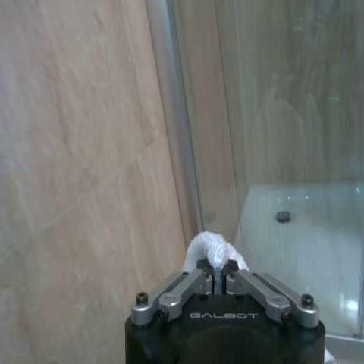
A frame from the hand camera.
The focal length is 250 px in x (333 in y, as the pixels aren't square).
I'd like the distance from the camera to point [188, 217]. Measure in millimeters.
about 545 mm
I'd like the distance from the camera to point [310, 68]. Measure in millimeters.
about 401 mm
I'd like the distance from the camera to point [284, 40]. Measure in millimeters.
about 406 mm
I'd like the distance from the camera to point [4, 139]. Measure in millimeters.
about 231 mm
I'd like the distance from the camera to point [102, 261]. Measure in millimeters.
about 334 mm
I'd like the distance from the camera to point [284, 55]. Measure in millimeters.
about 412 mm
